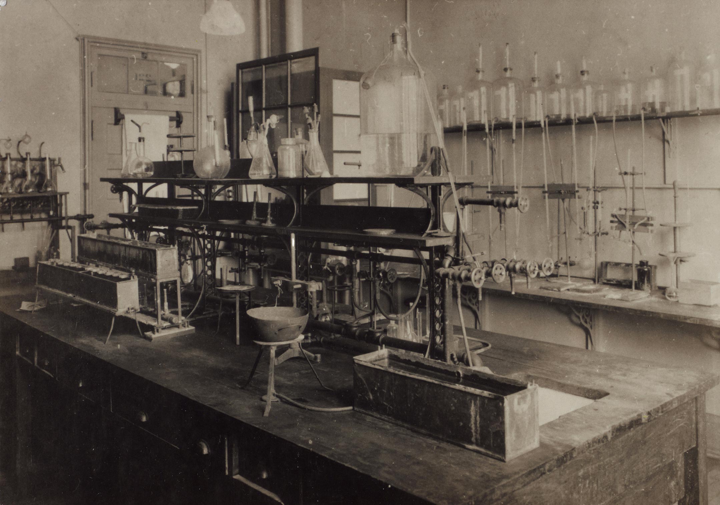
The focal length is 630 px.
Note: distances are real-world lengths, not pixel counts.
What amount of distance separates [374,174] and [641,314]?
1873 mm

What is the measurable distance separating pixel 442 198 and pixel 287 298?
1726 millimetres

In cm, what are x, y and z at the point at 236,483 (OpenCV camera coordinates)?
(-41, 76, 209)

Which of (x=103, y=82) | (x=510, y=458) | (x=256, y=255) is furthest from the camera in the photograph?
(x=103, y=82)

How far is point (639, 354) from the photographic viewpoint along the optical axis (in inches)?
156

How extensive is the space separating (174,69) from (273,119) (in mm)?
3203

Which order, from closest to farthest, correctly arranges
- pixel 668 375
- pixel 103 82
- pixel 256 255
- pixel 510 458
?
1. pixel 510 458
2. pixel 668 375
3. pixel 256 255
4. pixel 103 82

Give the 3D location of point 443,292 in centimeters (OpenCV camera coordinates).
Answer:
(31, 15, 232)

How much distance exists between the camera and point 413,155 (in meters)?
4.26

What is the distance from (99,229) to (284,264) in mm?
1588

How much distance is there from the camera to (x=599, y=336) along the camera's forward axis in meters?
4.00

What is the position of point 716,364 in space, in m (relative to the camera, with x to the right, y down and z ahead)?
(2.07, 0.65, 3.68)

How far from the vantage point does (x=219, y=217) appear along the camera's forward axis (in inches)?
143

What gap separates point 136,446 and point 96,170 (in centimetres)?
317

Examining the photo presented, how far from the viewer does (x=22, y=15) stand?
470 cm

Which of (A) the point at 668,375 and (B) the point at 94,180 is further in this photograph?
(B) the point at 94,180

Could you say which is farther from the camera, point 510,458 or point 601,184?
point 601,184

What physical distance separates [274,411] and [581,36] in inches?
140

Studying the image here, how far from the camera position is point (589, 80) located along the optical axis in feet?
14.2

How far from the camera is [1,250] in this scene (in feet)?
15.4

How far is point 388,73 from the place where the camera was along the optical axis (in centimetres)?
313

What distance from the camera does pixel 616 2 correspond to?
416 centimetres

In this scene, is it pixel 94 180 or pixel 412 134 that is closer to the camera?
pixel 412 134
